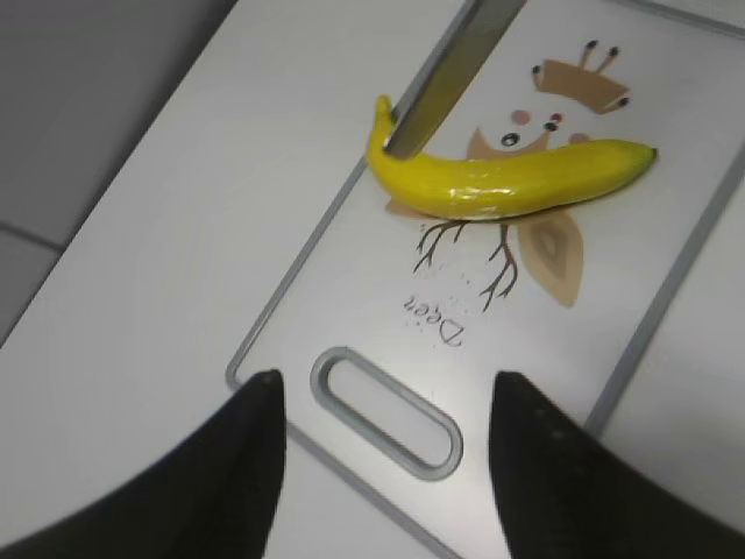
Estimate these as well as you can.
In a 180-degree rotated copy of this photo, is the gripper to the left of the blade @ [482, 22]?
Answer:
No.
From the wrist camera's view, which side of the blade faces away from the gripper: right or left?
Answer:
Right.
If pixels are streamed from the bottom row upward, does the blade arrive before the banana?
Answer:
No.
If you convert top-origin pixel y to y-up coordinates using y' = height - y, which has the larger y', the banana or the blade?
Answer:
The blade.
